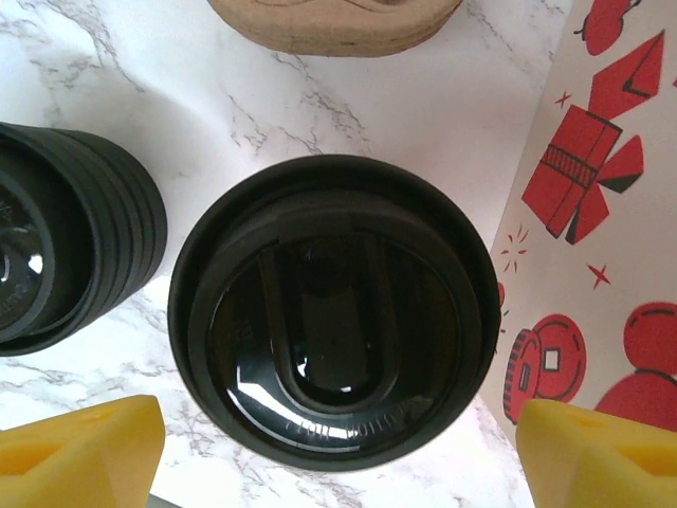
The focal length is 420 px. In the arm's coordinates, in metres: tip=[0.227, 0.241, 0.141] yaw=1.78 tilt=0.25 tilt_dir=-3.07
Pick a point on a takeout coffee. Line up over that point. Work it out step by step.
Takeout coffee: pixel (333, 307)
Spot straight below the gripper: (340, 405)
Gap right in the picture ≈ -0.001 m
Gap up in the picture ≈ 0.025 m
Picture right, in the arm's axes = (cos(yaw), sin(yaw)) = (cos(1.78), sin(1.78)) = (-0.208, 0.978)
Picture up, in the arm's axes = (-sin(yaw), cos(yaw)) = (-0.978, -0.208)
Move = gap right · picture right + gap up · picture up = -0.001 · (-0.208, 0.978) + 0.025 · (-0.978, -0.208) = (-0.024, -0.006) m
New position = tip + move = (0.227, 0.241) + (-0.024, -0.006) = (0.203, 0.235) m
Length of the move = √((-0.024)² + (-0.006)²) = 0.025 m
Lined up to begin with (within 0.02 m)? 0.025 ≥ 0.02, so no
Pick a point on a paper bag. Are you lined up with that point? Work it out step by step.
Paper bag: pixel (624, 212)
Spot straight below the gripper: (340, 405)
Gap right in the picture ≈ 0.095 m
Gap up in the picture ≈ 0.042 m
Picture right, in the arm's axes = (cos(yaw), sin(yaw)) = (cos(1.78), sin(1.78)) = (-0.208, 0.978)
Picture up, in the arm's axes = (-sin(yaw), cos(yaw)) = (-0.978, -0.208)
Move = gap right · picture right + gap up · picture up = 0.095 · (-0.208, 0.978) + 0.042 · (-0.978, -0.208) = (-0.061, 0.084) m
New position = tip + move = (0.227, 0.241) + (-0.061, 0.084) = (0.166, 0.325) m
Length of the move = √((-0.061)² + 0.084²) = 0.104 m
Lined up (within 0.02 m)? 0.104 ≥ 0.02, so no
